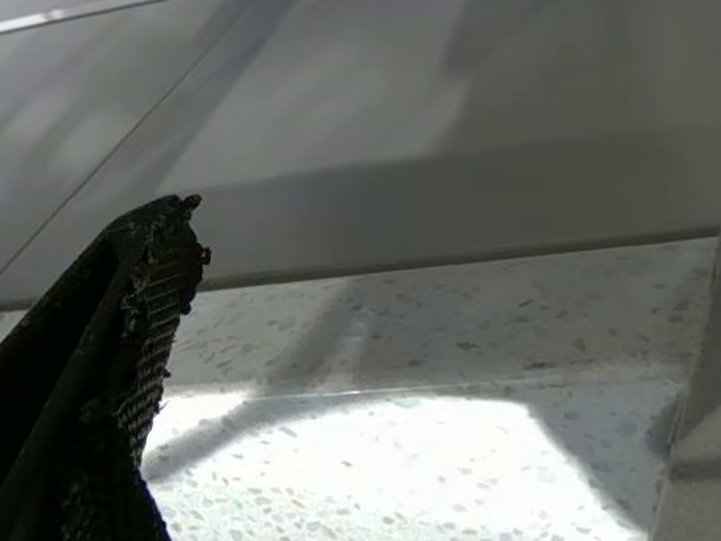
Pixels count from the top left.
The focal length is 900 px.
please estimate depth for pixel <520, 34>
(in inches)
14.6

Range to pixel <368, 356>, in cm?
19.1

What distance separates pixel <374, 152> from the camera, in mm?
320

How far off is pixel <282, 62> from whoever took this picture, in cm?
42.4

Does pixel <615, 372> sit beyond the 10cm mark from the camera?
yep

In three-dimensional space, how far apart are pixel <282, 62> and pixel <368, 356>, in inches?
10.3

